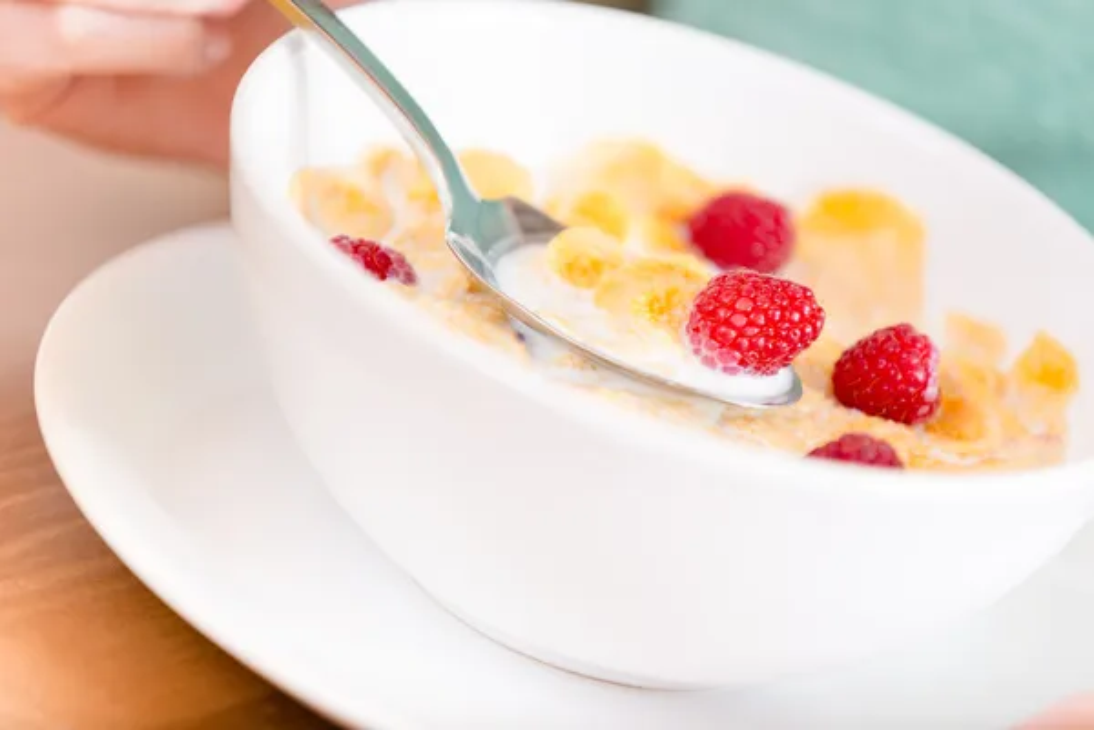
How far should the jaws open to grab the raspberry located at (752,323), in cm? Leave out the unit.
1.6

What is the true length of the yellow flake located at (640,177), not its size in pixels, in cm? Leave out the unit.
2.5

